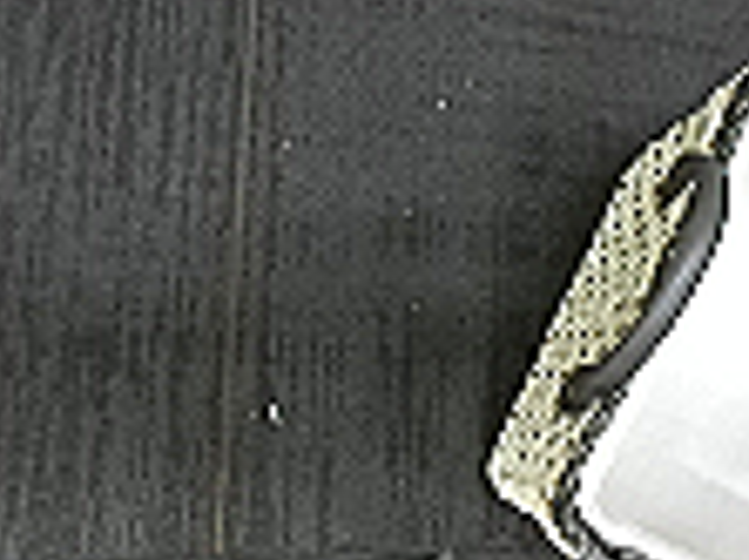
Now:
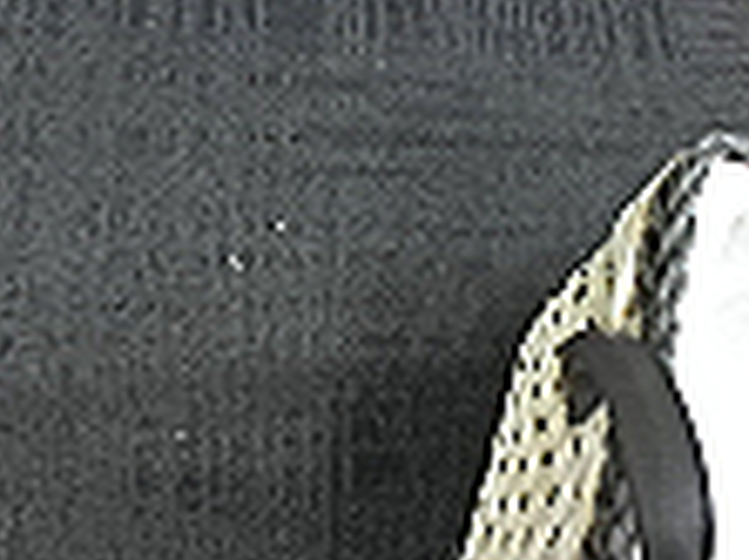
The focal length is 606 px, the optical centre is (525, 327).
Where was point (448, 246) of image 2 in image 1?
[580, 108]
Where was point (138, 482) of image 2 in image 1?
[384, 236]
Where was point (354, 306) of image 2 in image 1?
[514, 145]
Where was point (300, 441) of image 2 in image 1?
[476, 227]
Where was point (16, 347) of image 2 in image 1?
[313, 142]
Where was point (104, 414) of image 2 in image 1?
[364, 192]
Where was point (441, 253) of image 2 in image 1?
[575, 113]
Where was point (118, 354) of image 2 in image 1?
[371, 155]
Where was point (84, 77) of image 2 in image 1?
out of view
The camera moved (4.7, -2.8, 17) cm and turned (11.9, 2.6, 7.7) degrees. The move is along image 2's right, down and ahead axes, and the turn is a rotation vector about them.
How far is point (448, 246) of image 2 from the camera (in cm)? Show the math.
Same point in image 1: (580, 108)
Lens distortion: small
With the camera's turn undone = (580, 108) rotated by (-11.9, -2.6, -7.7) degrees = (530, 239)
Parallax in x = 530 − 448 = 82 px
Pixels from centre = 530 − 525 = 5 px
Depth = (focal length × move right − pixels from centre × move ahead) / parallax = (606 × 4.7 − 5 × 17) / 82 = (2848.2 − 85) / 82 = 2763.2 / 82 = 33.7 cm
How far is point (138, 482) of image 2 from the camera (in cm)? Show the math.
Same point in image 1: (384, 236)
Lens distortion: small
With the camera's turn undone = (384, 236) rotated by (-11.9, -2.6, -7.7) degrees = (353, 384)
Parallax in x = 353 − 138 = 215 px
Pixels from centre = 353 − 525 = -172 px
Depth = (focal length × move right − pixels from centre × move ahead) / parallax = (606 × 4.7 − (-172) × 17) / 215 = (2848.2 − (-2924)) / 215 = 5772.2 / 215 = 26.8 cm
